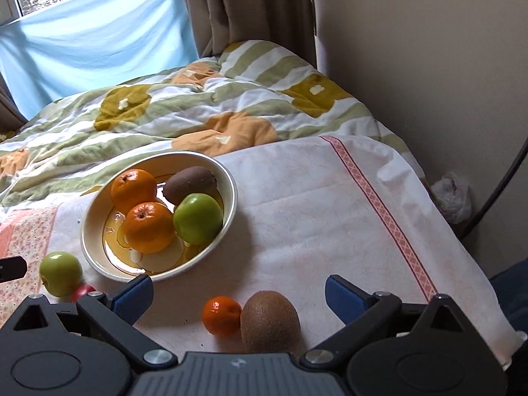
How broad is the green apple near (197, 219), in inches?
roughly 2.0 in
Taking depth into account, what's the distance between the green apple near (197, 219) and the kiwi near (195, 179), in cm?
roughly 6.6 cm
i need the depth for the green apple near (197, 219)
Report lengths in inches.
roughly 10.6 in
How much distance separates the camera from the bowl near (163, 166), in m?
roughly 0.376 m
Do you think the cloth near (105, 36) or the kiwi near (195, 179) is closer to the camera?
the kiwi
